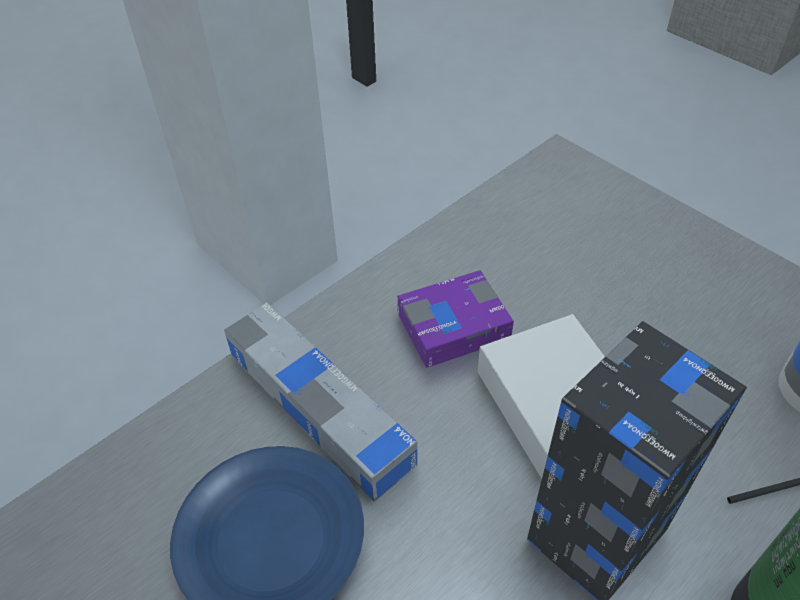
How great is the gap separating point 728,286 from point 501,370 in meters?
0.265

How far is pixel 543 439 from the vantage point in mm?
582

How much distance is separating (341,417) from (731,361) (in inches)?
13.74

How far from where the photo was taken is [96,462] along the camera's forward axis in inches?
24.37

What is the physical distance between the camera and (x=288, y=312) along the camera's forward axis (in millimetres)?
1947

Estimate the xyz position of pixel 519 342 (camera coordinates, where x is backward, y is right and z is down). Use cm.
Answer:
(-64.4, 10.1, 3.6)

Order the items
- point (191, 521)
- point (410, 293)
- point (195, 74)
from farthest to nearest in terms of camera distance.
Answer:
point (195, 74) → point (410, 293) → point (191, 521)

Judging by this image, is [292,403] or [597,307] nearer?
[292,403]

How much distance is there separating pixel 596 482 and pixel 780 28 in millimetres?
2545

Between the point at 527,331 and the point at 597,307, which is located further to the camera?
the point at 597,307

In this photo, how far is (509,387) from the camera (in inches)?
24.18

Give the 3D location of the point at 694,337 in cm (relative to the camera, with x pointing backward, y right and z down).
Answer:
(-69.2, 26.7, 3.4)

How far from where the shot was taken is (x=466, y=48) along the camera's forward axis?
2764 millimetres

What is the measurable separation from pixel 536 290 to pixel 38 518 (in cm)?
47.0

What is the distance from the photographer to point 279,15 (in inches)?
58.26

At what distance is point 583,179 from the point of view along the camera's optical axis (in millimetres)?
841

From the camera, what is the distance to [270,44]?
1503mm
